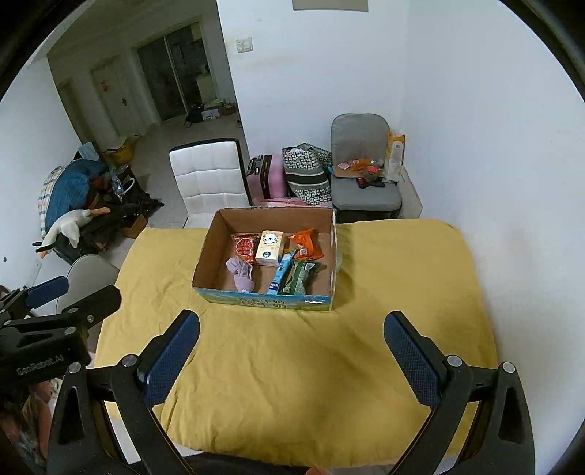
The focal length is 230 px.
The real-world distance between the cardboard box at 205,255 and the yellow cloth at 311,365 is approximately 39 cm.
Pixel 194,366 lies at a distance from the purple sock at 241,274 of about 28 cm.
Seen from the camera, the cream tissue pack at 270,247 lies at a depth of 63 cm.
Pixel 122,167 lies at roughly 197 cm from the camera.
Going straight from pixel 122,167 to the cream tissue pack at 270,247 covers 252 cm.
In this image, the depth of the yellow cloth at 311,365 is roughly 48 cm.
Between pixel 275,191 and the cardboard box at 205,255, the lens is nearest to the cardboard box at 205,255.
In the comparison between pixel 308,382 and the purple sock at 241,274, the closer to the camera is pixel 308,382.
